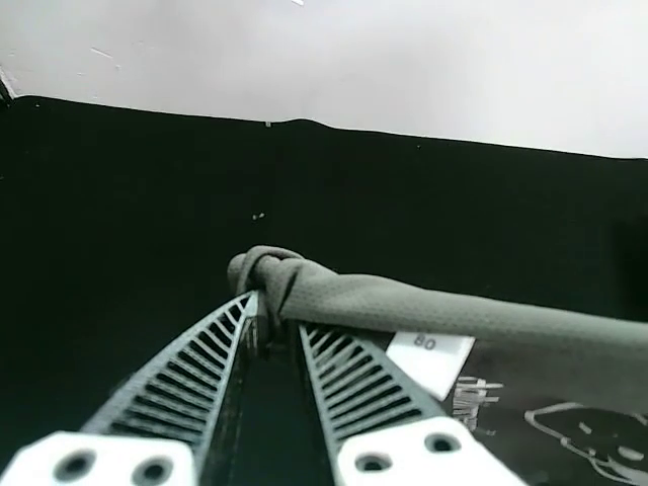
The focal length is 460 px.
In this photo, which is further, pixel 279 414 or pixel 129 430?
pixel 279 414

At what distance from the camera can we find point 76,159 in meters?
0.54

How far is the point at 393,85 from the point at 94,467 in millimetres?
535

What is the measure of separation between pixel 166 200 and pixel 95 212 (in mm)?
76

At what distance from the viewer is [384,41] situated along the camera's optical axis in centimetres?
50.9

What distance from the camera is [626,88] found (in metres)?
0.51

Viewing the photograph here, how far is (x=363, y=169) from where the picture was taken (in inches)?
22.03

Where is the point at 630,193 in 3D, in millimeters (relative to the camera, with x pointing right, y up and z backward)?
(341, 46, -496)

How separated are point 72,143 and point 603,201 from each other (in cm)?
61.0

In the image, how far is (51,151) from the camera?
55.1cm

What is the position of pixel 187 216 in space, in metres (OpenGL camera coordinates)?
(-0.137, 0.023, -0.505)

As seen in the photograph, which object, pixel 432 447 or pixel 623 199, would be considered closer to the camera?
pixel 432 447

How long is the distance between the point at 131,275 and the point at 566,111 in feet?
1.72

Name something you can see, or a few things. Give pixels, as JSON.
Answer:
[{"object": "shirt", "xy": [425, 309]}, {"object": "white label", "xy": [430, 354]}]

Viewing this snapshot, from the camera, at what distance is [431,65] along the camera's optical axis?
1.719 feet

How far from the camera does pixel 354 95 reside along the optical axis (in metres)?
0.55

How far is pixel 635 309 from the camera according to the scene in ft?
1.35
